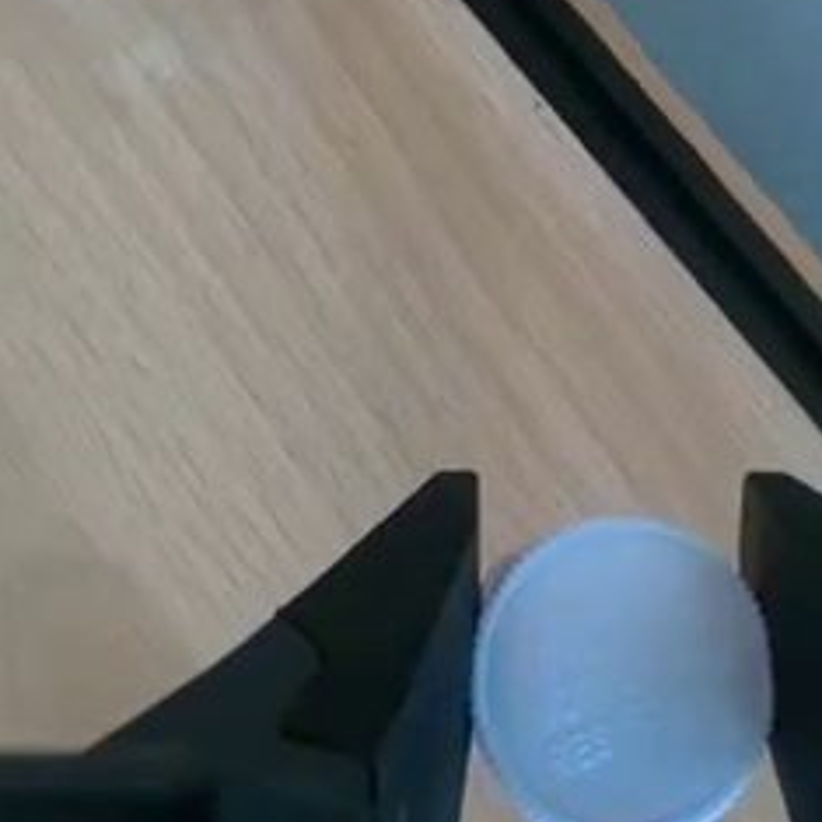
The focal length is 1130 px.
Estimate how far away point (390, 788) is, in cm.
6.4
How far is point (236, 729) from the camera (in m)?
0.060
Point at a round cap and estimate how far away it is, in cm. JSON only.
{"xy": [620, 680], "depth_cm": 9.0}
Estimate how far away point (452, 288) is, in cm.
16.5
